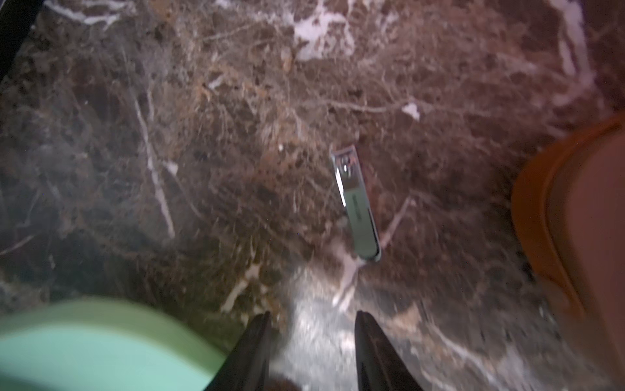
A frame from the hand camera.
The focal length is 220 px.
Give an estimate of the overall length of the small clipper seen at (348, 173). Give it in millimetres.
I make the small clipper seen at (348, 173) about 58 mm.
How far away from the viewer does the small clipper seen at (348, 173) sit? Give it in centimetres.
Around 11.2 cm.
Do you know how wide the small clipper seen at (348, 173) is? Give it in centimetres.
Around 1.2 cm, I'd say.
